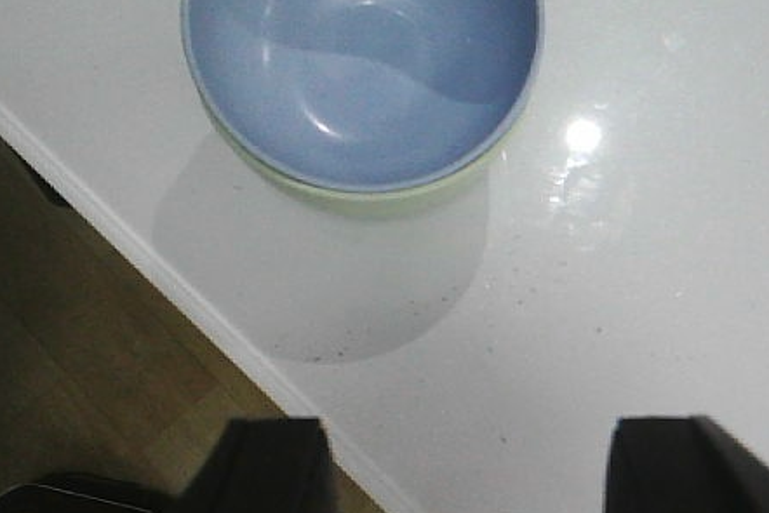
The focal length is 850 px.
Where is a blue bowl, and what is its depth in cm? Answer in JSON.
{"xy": [361, 9], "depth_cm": 37.6}
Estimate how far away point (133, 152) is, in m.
0.375
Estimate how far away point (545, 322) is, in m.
0.354
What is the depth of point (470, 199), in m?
0.375
